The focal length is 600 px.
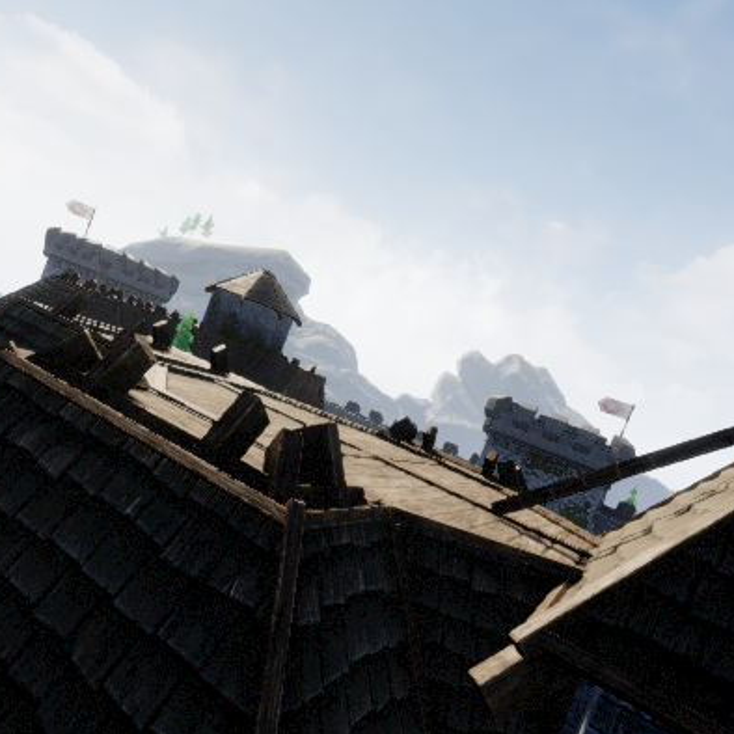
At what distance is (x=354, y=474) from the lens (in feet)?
19.2

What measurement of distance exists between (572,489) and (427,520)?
8.36ft

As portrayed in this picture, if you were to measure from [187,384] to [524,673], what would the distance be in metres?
5.33

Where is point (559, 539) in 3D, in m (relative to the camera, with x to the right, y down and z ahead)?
(2.10, 1.93, 6.87)

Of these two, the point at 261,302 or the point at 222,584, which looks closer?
the point at 222,584

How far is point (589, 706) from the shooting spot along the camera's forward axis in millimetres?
4090

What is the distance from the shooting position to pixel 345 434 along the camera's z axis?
906cm

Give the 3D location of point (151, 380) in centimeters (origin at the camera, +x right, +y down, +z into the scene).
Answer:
(-225, 15, 598)

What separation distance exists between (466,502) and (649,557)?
3549 mm

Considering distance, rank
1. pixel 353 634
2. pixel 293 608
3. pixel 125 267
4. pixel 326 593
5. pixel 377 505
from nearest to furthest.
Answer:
pixel 293 608 < pixel 326 593 < pixel 353 634 < pixel 377 505 < pixel 125 267

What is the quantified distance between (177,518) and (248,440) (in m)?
0.82

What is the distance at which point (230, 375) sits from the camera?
1041 centimetres

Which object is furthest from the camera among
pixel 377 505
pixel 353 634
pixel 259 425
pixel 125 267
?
pixel 125 267

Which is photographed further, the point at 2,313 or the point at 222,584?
the point at 2,313

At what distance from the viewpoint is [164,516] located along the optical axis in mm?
3268

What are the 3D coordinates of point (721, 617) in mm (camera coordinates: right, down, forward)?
(1890, 1359, 3414)

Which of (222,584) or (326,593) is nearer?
(222,584)

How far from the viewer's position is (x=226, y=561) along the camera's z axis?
120 inches

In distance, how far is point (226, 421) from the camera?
379 centimetres

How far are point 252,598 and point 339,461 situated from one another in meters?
1.37

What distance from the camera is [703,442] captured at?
618 cm

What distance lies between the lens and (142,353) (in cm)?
448

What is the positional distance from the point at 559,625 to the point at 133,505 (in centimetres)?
252
